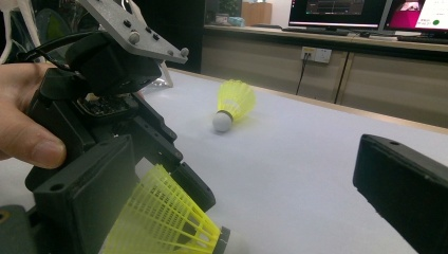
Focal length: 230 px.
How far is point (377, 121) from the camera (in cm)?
39.1
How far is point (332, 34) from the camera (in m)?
1.444
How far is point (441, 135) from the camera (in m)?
0.351
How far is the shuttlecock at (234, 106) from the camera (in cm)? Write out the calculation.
True size: about 4.8 cm
Edges: (218, 103), (249, 110)
Apparent size = sqrt((249 - 218)^2 + (110 - 103)^2) = 32 px
Distance from the camera = focal length * true size / apparent size = 230 * 4.8 / 32 = 34.5 cm
